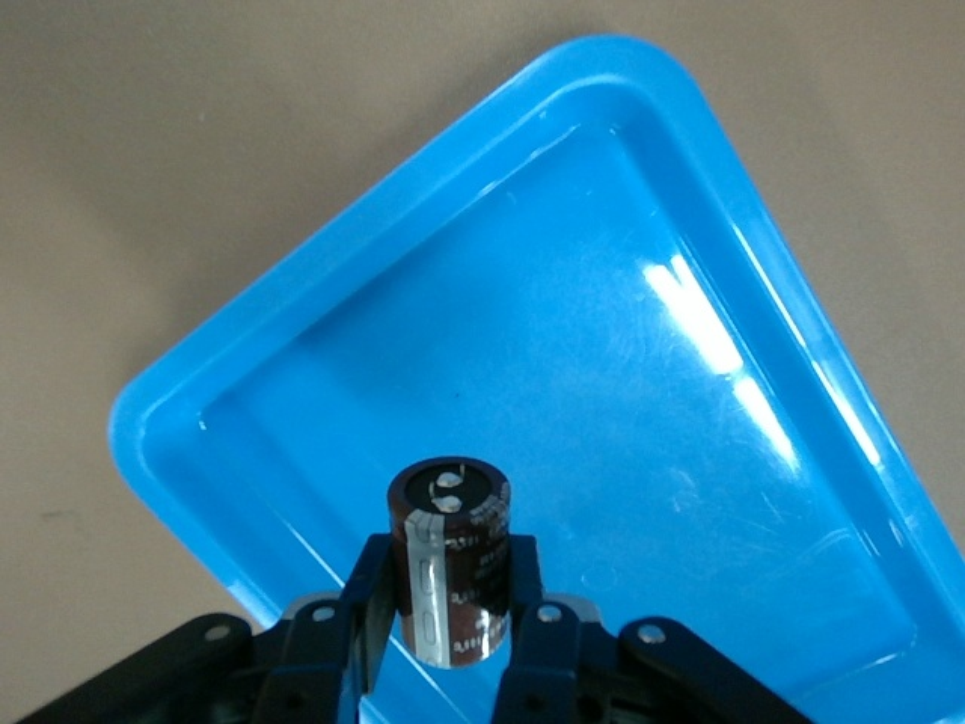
Query: What does the capacitor @ (450,560) measure across? Tell me briefly.
Result: 2.7 cm
Query: So how far away from us is the tray @ (634,76) in this picture? Answer in a sentence.
Result: I'd estimate 17.8 cm.
Query: How long does the capacitor @ (450,560) measure from end to end? Tell me briefly.
Result: Maybe 5.0 cm.
Query: Straight-line distance, the capacitor @ (450,560) to the tray @ (634,76)? Tell me briefly.
Result: About 15.1 cm apart.
